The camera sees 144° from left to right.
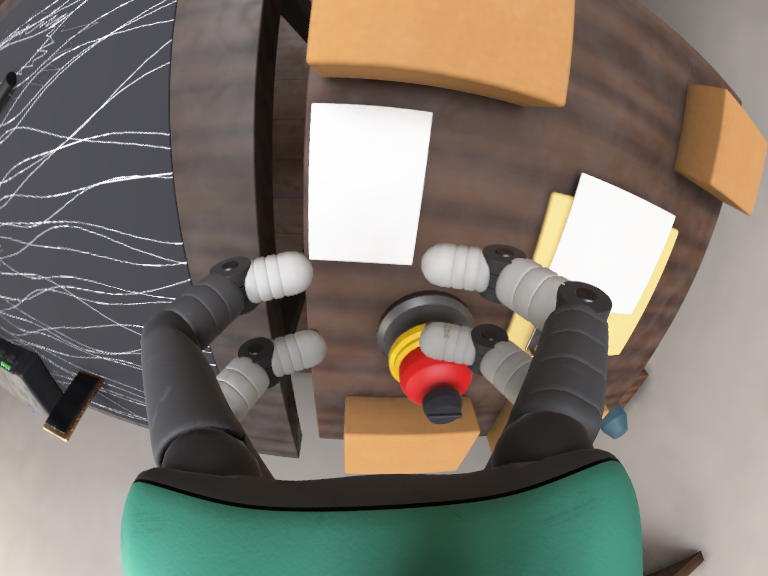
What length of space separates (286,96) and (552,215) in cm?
87.1

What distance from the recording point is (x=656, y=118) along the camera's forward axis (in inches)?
7.38

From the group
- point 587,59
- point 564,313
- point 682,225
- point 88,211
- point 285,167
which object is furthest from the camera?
point 285,167

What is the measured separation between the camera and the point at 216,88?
17.7 centimetres

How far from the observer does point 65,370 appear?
1.116 ft

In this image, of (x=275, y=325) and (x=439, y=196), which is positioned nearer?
(x=439, y=196)

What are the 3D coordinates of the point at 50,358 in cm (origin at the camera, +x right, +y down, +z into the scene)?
(-65.2, 13.8, 32.5)

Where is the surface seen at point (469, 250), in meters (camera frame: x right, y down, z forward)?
(0.030, -0.013, 0.103)

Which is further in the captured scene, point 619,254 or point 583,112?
point 619,254

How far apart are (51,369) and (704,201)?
1.156 m

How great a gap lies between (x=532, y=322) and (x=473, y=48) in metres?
0.151

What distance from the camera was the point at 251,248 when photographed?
0.251 metres

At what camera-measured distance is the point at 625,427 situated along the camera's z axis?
60.7 cm

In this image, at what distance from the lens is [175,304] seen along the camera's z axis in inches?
3.02

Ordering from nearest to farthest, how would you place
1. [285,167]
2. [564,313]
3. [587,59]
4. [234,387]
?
[564,313]
[234,387]
[587,59]
[285,167]

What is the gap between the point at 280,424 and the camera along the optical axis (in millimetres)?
391

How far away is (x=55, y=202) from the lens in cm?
19.4

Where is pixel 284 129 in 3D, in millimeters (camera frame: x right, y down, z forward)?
(-310, -494, 829)

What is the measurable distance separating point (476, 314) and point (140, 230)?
0.350 meters

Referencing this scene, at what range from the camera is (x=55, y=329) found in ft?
0.947

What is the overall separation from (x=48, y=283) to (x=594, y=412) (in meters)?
0.559

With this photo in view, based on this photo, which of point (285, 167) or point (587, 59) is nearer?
point (587, 59)

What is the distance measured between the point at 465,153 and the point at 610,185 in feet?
0.484
